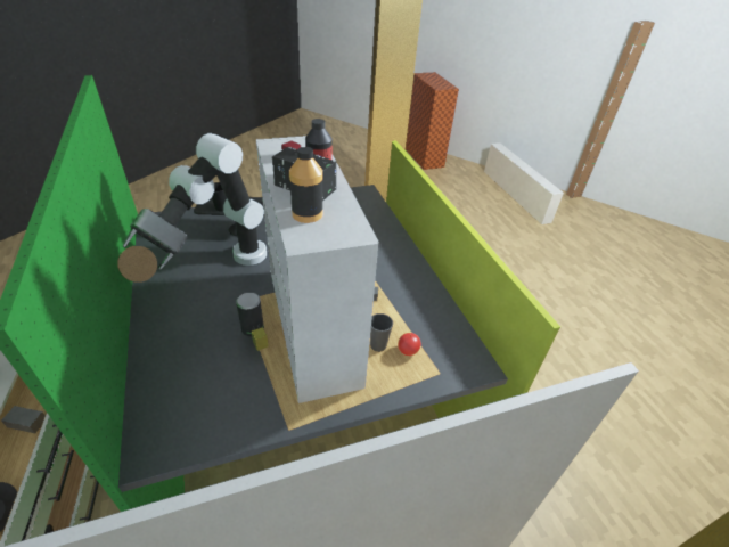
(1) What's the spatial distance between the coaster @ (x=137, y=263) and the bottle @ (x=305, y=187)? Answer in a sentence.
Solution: That's roughly 0.62 m.
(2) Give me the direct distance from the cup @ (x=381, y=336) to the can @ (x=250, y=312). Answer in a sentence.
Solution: That's roughly 0.37 m.
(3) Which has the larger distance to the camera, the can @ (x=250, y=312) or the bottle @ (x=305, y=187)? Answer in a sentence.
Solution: I think the can.
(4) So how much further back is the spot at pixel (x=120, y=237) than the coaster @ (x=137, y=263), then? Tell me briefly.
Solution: 0.19 m, approximately.
